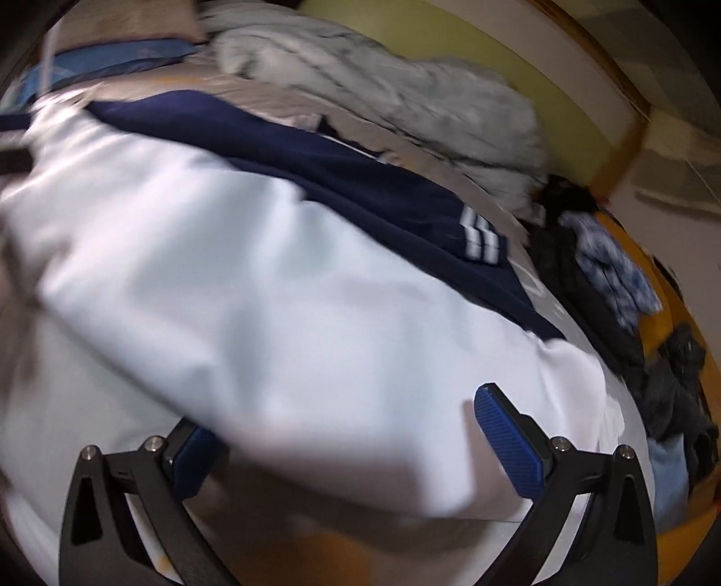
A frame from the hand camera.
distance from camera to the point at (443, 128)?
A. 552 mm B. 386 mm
A
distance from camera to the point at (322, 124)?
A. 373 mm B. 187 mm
A
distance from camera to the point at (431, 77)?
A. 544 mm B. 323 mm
A
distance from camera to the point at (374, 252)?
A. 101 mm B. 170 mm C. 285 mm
B
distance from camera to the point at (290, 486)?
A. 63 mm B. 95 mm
B
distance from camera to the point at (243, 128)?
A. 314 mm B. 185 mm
B
